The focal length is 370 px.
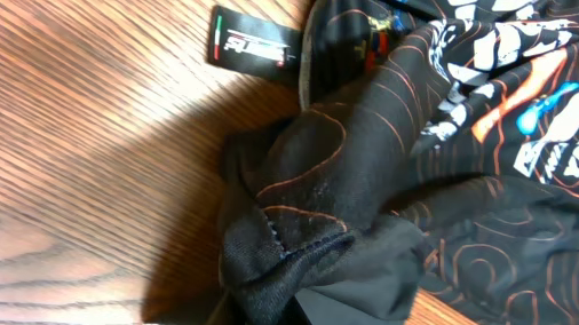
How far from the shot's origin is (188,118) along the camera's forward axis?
184mm

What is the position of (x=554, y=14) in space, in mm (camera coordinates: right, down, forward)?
(177, -99, 259)

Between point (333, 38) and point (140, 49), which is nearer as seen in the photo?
point (140, 49)

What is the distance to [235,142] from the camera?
0.192m

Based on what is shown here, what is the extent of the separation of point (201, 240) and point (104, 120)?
0.255ft

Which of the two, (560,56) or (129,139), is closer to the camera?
(129,139)

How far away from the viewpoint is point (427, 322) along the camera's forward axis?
27.4cm

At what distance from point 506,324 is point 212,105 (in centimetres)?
25.2

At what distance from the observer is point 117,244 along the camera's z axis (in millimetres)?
176

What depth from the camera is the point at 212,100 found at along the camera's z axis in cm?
18.8

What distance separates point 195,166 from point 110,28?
0.076 metres

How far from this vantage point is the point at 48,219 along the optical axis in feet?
0.530

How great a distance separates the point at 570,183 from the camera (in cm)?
27.0

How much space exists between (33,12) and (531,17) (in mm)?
287

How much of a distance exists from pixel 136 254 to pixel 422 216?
0.162m

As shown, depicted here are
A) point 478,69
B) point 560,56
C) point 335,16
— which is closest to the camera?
point 335,16

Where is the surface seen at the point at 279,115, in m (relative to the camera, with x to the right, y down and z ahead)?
(-0.006, -0.026, 0.205)

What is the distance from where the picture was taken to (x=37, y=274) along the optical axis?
6.38 inches

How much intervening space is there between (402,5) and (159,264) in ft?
0.637

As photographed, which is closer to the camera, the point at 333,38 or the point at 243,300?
the point at 243,300

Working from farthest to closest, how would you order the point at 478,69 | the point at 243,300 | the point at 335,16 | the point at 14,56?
the point at 478,69 → the point at 335,16 → the point at 14,56 → the point at 243,300

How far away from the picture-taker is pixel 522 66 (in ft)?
0.809

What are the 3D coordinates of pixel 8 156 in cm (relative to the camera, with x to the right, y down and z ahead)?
(-12.2, -0.3, 15.2)
